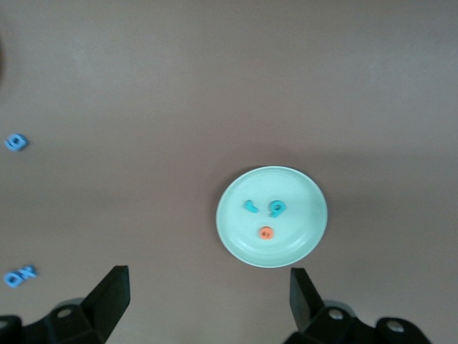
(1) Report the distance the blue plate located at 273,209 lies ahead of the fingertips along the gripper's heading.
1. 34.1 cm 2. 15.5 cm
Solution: 1
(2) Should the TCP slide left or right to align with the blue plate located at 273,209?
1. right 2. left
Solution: 1
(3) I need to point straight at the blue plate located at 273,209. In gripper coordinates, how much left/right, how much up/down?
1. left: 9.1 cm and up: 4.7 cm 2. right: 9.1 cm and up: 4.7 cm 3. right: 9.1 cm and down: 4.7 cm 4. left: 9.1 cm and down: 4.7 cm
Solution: 3
